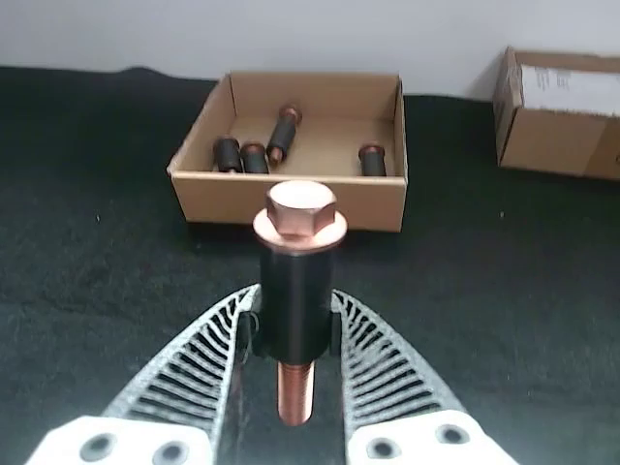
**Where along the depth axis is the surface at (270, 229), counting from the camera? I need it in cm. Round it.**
about 10 cm

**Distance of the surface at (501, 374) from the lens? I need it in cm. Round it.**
about 23 cm

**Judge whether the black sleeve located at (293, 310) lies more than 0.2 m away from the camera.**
nope

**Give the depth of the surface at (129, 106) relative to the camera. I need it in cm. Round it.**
about 46 cm

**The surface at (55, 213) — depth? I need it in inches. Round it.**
about 13 in

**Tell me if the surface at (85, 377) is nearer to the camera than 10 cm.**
nope

